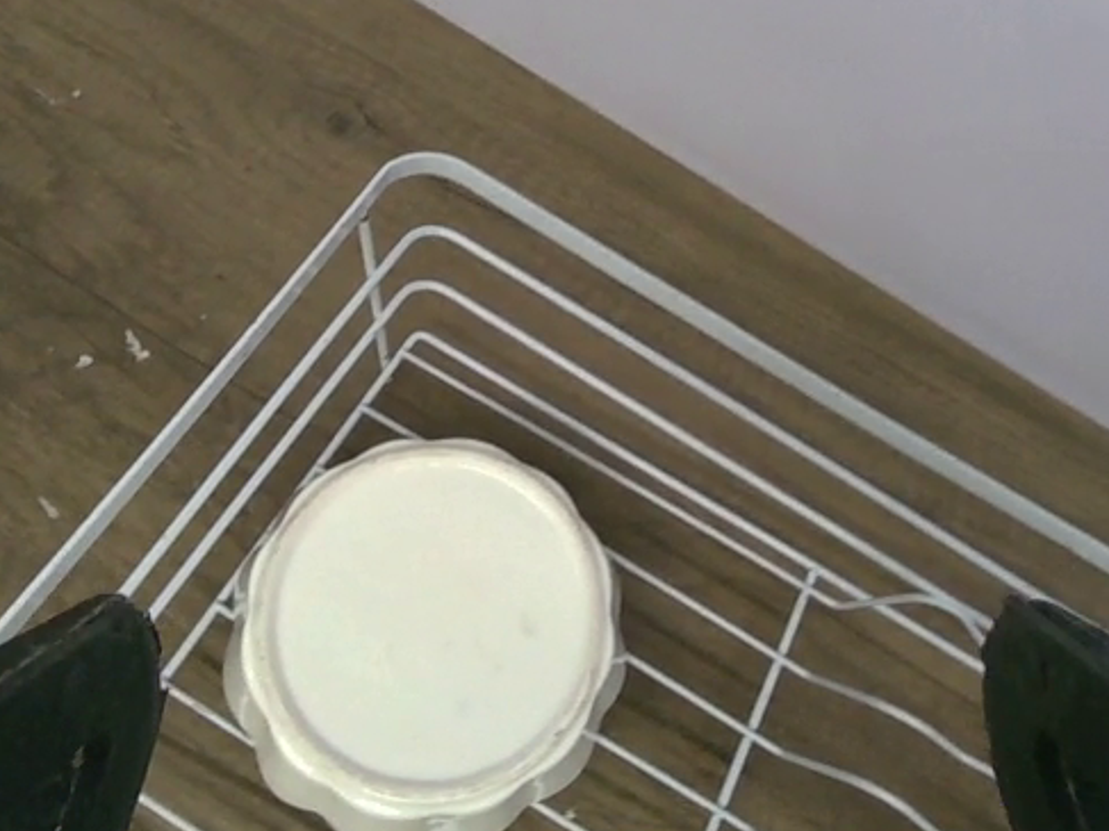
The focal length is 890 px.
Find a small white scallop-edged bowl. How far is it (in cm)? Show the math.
Location: (422, 663)
Endpoints: (249, 734), (603, 557)
Span in pixels = sqrt((603 - 249)**2 + (734 - 557)**2) = 396 px
Real span ~ 12.3 cm
Depth = focal length * real span / span in pixels = 890 * 12.3 / 396 = 27.6 cm
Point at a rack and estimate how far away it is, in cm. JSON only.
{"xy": [454, 310], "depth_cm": 40.3}
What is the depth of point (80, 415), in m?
0.347
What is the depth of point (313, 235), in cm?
40.4
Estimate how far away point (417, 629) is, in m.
0.282
